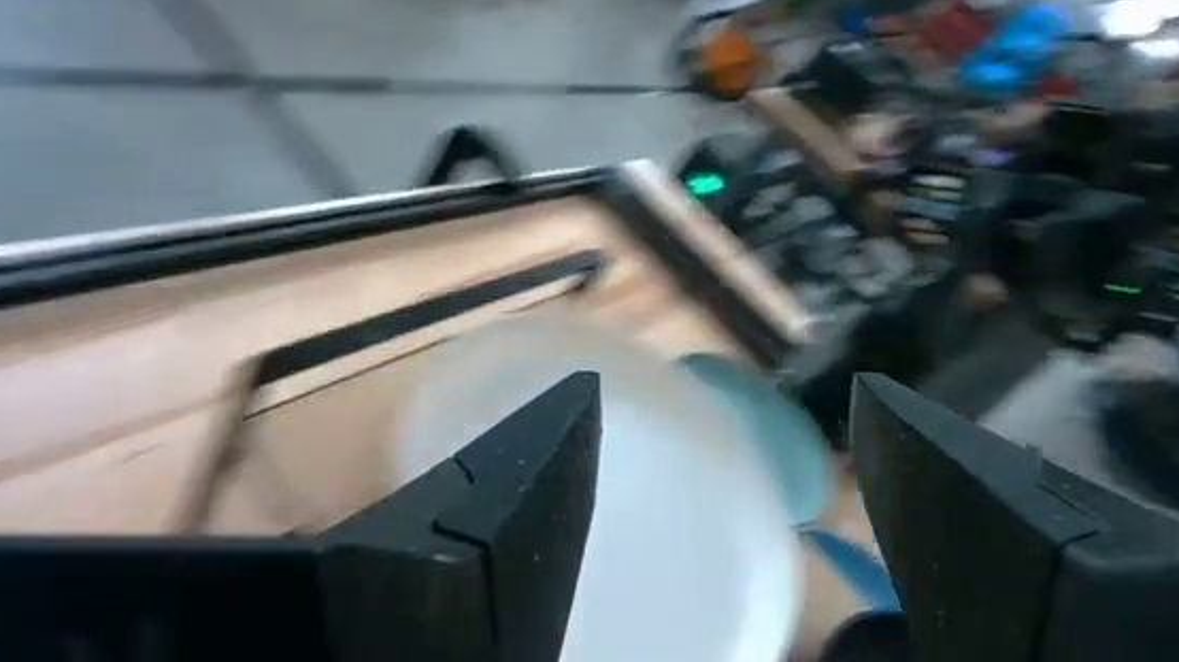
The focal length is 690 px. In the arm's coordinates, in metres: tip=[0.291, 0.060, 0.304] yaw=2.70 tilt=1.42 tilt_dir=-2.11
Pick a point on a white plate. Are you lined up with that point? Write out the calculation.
White plate: pixel (690, 580)
Going straight down, the gripper lands: below the image
Offset right in the image ≈ 0.101 m
Offset up in the image ≈ 0.105 m
Image right, in the arm's axes = (cos(yaw), sin(yaw)) = (cos(2.70), sin(2.70)) = (-0.904, 0.427)
Image up, in the arm's axes = (-sin(yaw), cos(yaw)) = (-0.427, -0.904)
Move = offset right × image right + offset up × image up = 0.101 × (-0.904, 0.427) + 0.105 × (-0.427, -0.904) = (-0.136, -0.052) m
Target = tip + move = (0.291, 0.060) + (-0.136, -0.052) = (0.155, 0.008) m
Length of the move = √((-0.136)² + (-0.052)²) = 0.146 m
Lined up (within 0.02 m)? 0.146 ≥ 0.02, so no
